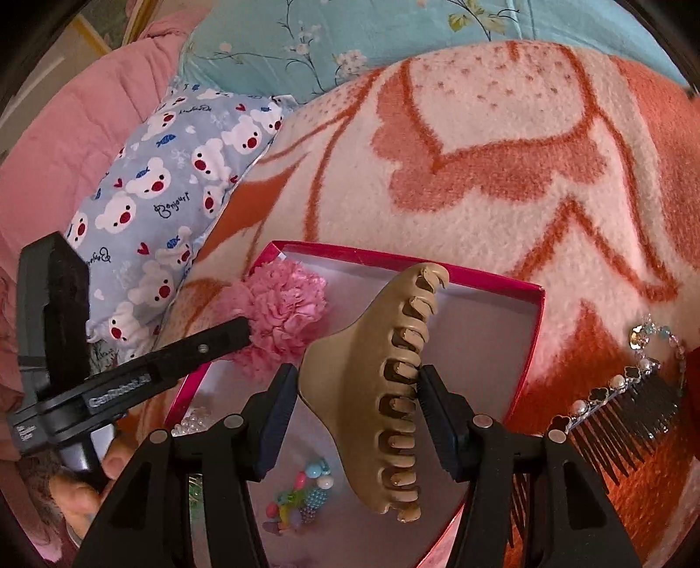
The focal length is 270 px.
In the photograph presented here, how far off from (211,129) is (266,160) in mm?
113

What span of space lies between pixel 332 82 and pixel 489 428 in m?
0.45

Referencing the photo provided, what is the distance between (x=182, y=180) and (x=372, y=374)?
0.38m

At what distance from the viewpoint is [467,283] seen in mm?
129

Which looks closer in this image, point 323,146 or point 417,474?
point 417,474

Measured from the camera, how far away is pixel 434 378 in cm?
10.1

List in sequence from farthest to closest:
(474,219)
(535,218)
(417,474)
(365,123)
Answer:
1. (365,123)
2. (474,219)
3. (535,218)
4. (417,474)

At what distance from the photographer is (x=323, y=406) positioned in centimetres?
11.5

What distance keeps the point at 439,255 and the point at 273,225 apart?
0.20m

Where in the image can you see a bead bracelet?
(656, 337)

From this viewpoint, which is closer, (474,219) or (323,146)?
(474,219)

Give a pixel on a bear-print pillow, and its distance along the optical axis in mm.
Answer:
(158,184), 284 mm

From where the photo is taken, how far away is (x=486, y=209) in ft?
0.54

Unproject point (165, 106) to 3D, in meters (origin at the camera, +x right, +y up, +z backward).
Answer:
(-0.343, 0.350, -0.297)

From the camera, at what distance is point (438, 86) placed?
0.21 metres

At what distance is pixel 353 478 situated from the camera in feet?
0.31

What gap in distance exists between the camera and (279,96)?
14.64 inches

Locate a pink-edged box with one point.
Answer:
(532, 332)

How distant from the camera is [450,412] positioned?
8.1 centimetres

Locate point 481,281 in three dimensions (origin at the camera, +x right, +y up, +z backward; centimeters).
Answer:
(6.2, 0.9, -12.3)
